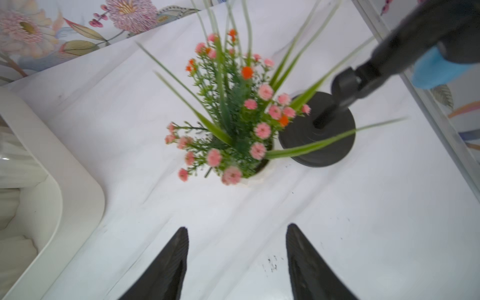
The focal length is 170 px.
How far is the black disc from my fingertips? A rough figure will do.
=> 19 cm
